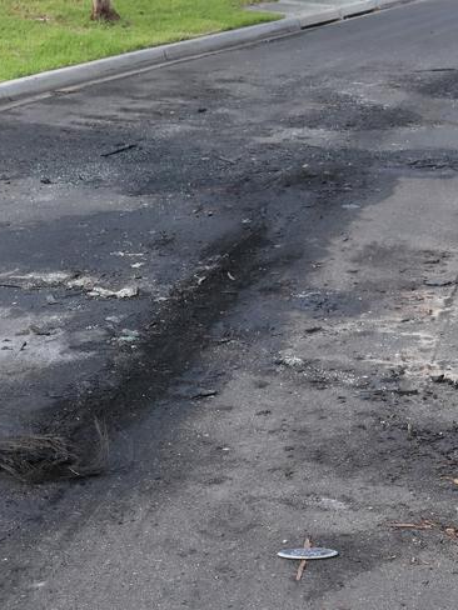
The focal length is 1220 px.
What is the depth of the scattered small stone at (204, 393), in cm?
621.1
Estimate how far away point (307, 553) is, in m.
4.715
